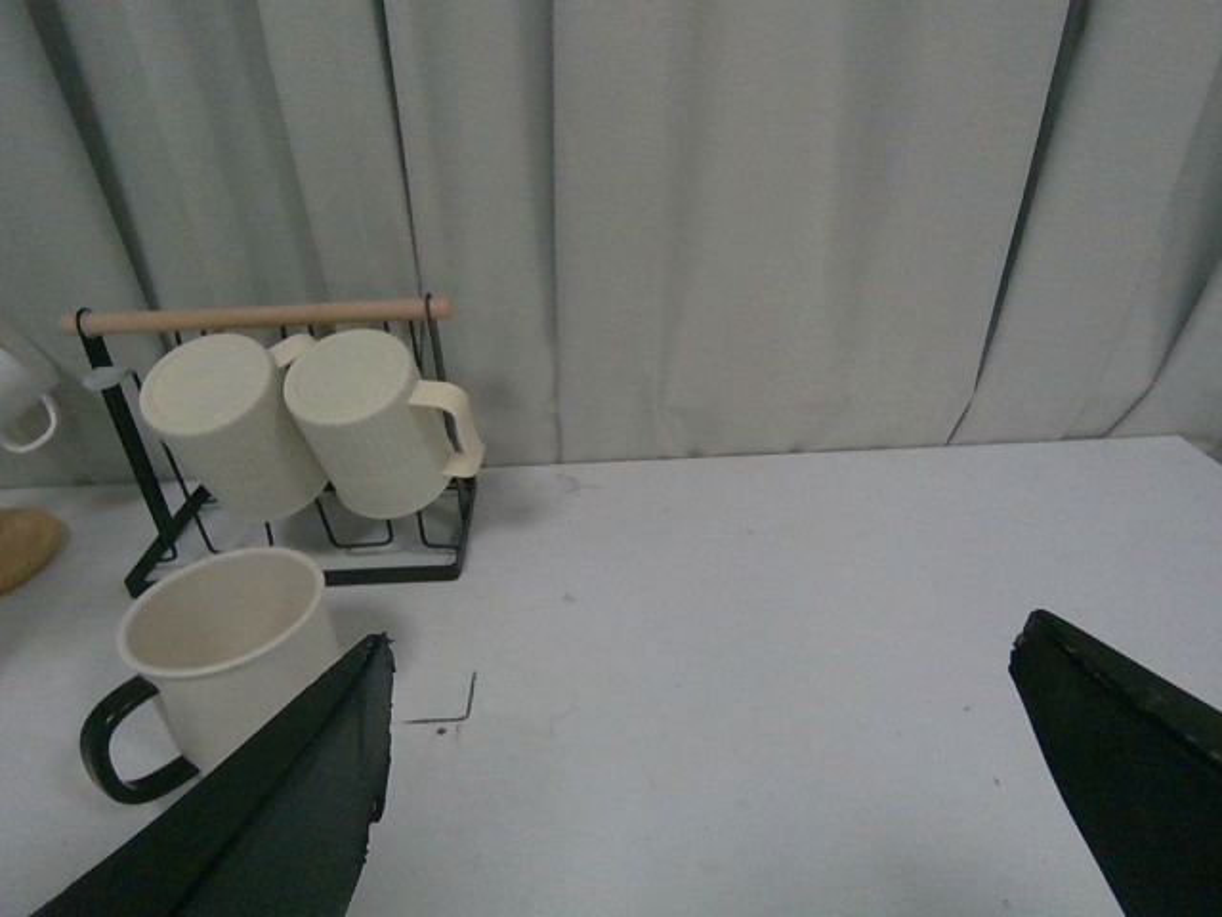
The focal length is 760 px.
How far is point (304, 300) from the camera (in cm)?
54.9
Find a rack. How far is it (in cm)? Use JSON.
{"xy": [413, 316], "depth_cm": 49.3}
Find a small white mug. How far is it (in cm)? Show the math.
Pixel: (210, 396)
Edge pixels: (222, 335), (240, 514)
Span in pixels = sqrt((240 - 222)^2 + (514 - 335)^2) = 180 px
Actual span ≈ 11.1 cm
Distance = focal length * actual span / span in pixels = 760 * 11.1 / 180 = 46.9 cm
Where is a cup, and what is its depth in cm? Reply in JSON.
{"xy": [231, 635], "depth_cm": 42.1}
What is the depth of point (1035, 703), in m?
0.095
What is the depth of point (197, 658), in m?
0.400
